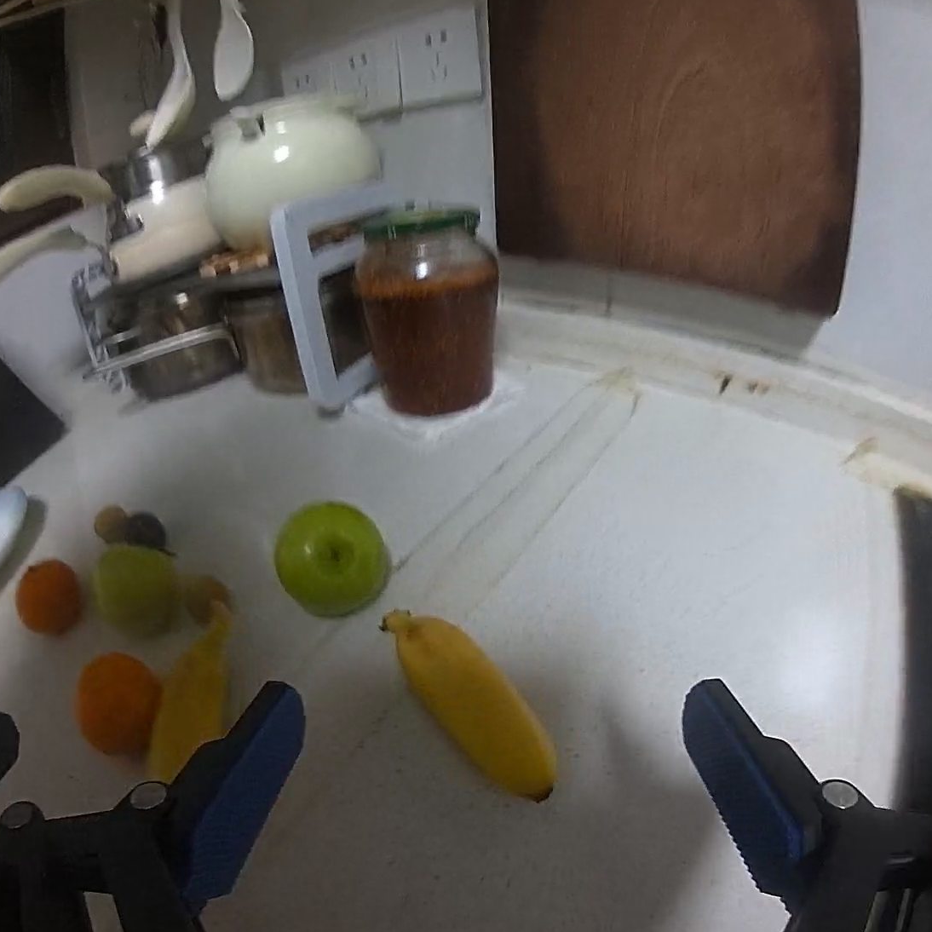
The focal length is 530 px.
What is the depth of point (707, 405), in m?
0.373
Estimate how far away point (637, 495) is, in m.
0.295
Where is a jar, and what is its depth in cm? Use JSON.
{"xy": [425, 277], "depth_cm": 29.9}
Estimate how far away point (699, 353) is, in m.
0.364
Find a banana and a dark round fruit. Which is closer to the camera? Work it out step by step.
Banana: pixel (473, 699), depth ≈ 18.0 cm
Dark round fruit: pixel (146, 531), depth ≈ 27.7 cm
Comparison: 18.0 < 27.7
Closer to the camera: banana
